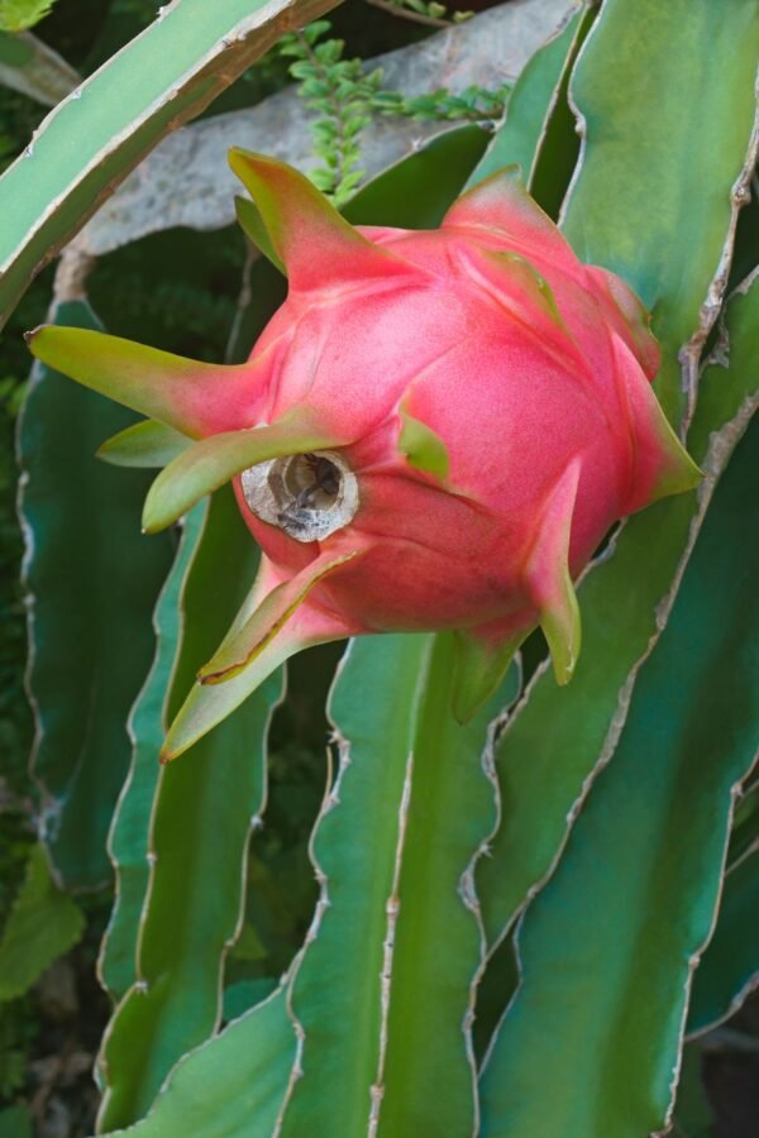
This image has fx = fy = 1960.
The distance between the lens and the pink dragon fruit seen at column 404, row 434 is 0.407 meters.
